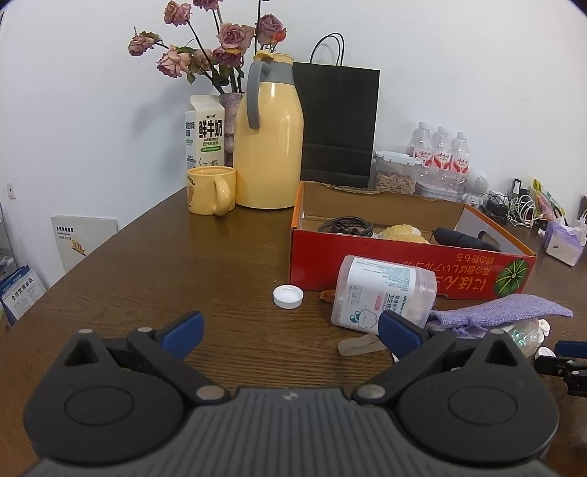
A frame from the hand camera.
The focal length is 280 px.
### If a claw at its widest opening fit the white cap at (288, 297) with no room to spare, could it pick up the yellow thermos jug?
no

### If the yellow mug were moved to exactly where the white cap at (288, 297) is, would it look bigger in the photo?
yes

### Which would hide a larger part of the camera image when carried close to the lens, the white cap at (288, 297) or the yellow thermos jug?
the yellow thermos jug

